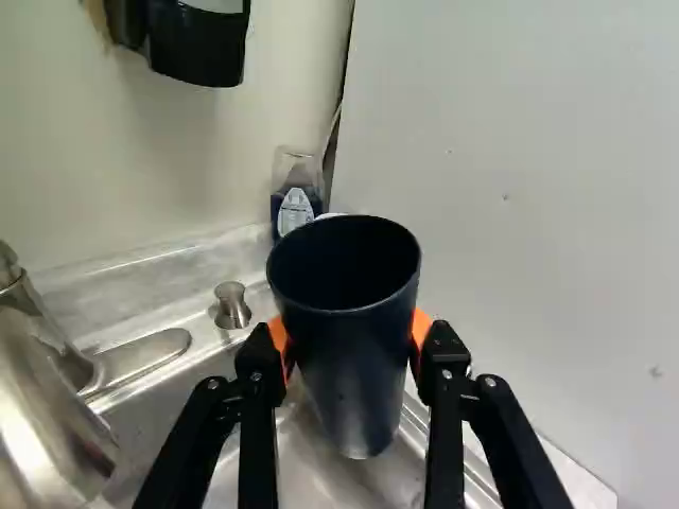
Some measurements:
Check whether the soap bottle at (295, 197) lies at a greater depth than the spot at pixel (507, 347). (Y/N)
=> Y
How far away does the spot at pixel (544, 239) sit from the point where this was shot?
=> Approximately 27 cm
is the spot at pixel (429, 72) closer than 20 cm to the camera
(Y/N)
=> N
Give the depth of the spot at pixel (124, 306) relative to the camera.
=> Approximately 36 cm
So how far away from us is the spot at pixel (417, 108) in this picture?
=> Approximately 32 cm
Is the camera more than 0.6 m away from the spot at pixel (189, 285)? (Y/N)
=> N
